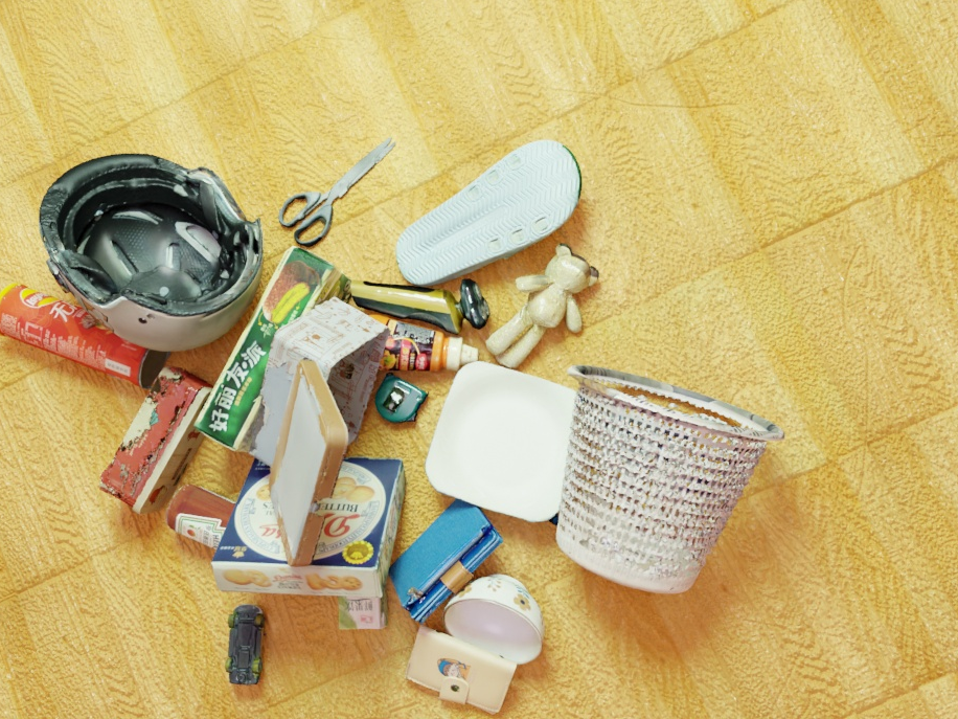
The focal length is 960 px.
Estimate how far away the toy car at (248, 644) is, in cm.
113.0
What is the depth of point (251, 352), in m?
1.096
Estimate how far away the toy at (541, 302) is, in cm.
111.7
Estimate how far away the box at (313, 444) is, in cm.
102.0
